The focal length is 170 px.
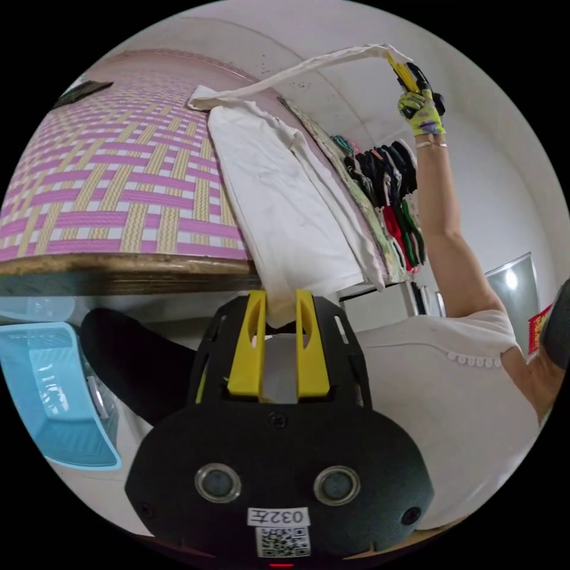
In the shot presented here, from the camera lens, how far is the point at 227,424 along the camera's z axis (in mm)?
43

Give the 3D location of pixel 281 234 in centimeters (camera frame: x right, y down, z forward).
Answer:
(-0.5, -7.0, 19.8)

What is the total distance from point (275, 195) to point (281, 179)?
5.8cm

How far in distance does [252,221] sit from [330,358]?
153 mm

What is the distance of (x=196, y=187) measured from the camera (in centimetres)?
13.4

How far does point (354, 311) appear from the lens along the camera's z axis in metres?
1.688

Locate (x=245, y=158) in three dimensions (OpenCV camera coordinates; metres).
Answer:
(-0.061, -0.201, 0.202)

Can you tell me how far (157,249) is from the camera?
0.097m

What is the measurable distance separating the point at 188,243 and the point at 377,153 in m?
1.180

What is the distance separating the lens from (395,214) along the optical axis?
2.237 feet

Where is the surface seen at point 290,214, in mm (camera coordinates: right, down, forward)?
(7, -112, 228)

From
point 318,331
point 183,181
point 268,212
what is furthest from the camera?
point 268,212

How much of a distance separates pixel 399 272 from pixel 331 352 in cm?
101.6

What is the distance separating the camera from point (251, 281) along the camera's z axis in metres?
0.178

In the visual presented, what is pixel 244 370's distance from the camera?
0.067 meters

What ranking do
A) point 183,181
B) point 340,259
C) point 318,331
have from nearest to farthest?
point 318,331
point 183,181
point 340,259

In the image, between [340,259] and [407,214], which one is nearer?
[340,259]

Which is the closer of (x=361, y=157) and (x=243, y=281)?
(x=243, y=281)

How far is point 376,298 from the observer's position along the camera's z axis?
5.008 ft

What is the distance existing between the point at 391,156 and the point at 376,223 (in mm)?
522

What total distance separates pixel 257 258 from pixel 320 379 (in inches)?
4.70

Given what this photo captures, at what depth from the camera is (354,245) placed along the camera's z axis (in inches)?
14.67

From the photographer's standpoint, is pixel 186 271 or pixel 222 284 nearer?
pixel 186 271
